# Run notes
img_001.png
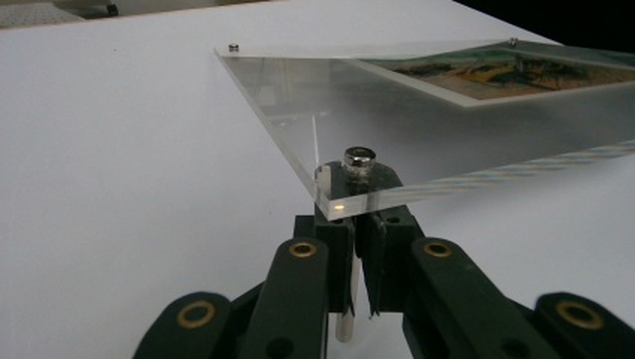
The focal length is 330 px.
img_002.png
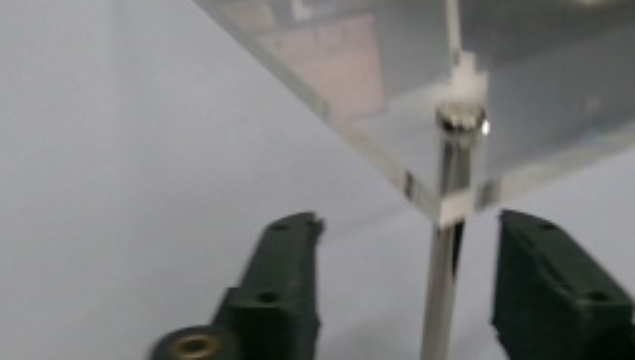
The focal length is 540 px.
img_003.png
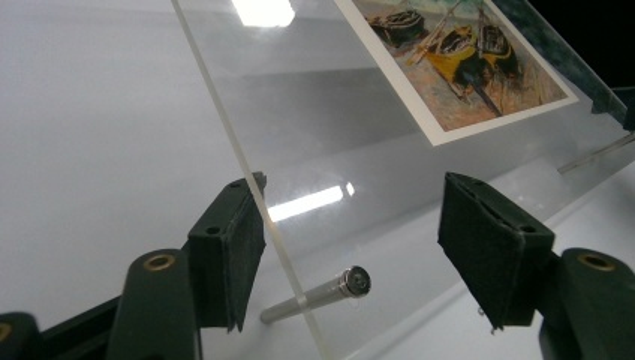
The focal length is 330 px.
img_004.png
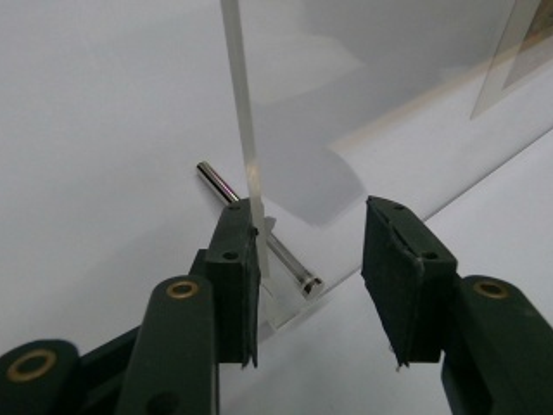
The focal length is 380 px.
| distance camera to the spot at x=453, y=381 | 6.8 cm |
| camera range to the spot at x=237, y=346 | 7.9 cm |
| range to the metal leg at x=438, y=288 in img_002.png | 9.4 cm |
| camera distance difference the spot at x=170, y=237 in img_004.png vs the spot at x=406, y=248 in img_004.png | 6.0 cm |
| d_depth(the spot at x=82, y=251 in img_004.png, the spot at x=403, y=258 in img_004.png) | 5.5 cm |
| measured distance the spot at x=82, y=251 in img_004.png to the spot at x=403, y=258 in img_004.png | 11.0 cm |
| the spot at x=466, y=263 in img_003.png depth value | 8.6 cm |
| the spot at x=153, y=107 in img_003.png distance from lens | 17.6 cm |
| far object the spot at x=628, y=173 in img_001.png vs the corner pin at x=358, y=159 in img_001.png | the spot at x=628, y=173 in img_001.png |
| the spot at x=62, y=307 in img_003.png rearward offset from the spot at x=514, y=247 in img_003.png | 4.4 cm |
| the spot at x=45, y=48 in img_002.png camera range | 20.3 cm |
